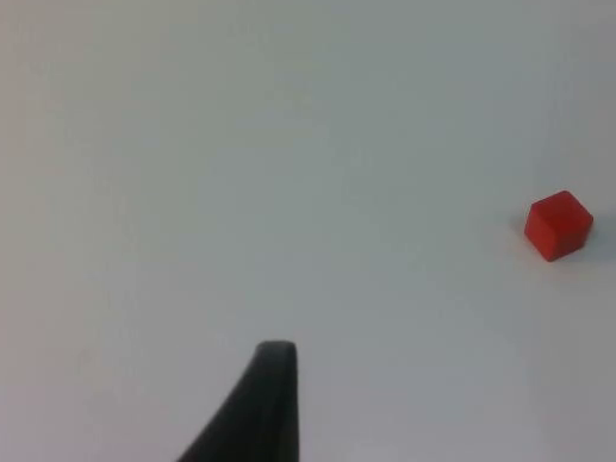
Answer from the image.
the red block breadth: 4 centimetres
